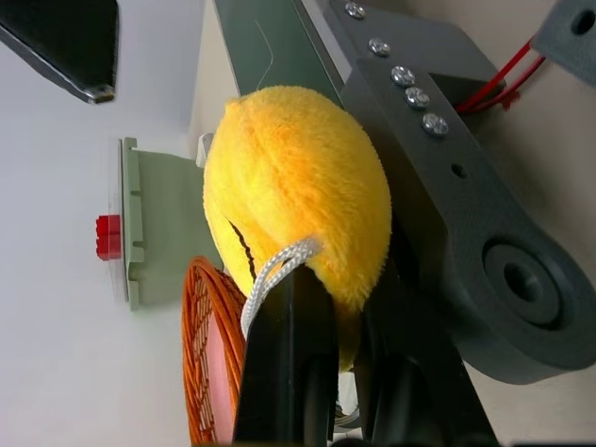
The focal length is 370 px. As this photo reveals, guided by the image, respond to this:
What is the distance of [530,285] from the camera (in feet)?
0.271

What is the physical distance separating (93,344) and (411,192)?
1.947ft

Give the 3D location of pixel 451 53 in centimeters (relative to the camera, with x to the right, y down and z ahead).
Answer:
(5.6, -6.2, 13.5)

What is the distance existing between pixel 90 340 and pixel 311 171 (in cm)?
59.8

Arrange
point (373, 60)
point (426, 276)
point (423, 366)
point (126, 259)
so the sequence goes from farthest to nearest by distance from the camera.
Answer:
point (126, 259) > point (373, 60) > point (426, 276) > point (423, 366)

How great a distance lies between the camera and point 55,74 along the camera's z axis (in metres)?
0.088

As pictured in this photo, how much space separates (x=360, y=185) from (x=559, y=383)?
10.9 cm

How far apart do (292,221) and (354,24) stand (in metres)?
0.092

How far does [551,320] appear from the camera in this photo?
7.8 centimetres

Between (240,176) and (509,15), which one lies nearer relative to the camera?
(240,176)

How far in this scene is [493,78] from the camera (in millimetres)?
131

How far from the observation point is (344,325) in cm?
6.9

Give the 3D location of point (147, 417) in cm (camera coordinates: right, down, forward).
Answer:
(-21.0, 27.2, 51.5)

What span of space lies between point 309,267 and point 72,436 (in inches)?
22.83

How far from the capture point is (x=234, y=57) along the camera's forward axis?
0.234 m

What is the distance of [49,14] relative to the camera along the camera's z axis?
0.304 ft

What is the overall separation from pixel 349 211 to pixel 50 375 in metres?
0.608

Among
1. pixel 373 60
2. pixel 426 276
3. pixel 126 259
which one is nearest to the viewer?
pixel 426 276

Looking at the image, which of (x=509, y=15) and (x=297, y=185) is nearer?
(x=297, y=185)

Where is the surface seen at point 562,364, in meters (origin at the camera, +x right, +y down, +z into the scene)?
(0.052, 0.028, 0.072)

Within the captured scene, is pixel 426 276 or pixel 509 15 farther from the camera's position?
pixel 509 15

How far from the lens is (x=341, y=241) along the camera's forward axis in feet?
0.221

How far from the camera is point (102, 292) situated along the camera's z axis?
0.587 m
